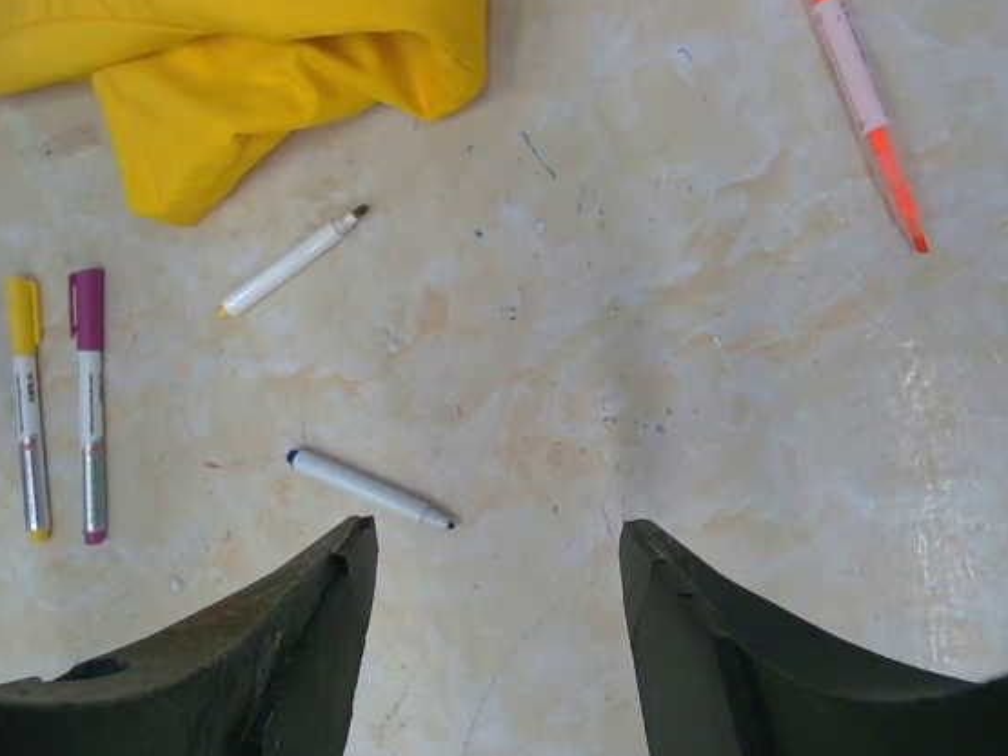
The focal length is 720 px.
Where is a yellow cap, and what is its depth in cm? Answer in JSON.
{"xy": [22, 289], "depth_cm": 36.4}
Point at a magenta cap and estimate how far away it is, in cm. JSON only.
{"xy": [88, 284], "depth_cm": 35.0}
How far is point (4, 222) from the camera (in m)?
0.375
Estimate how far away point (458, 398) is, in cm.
30.4
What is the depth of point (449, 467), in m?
0.309
